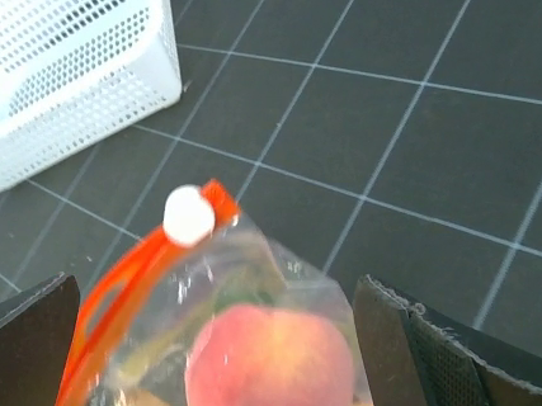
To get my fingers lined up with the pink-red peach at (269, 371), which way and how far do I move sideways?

2.2cm to the right

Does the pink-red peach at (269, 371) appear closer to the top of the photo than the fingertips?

No

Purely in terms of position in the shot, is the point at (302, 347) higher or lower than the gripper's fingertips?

Lower

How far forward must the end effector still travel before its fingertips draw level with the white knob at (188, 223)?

About 1.9cm

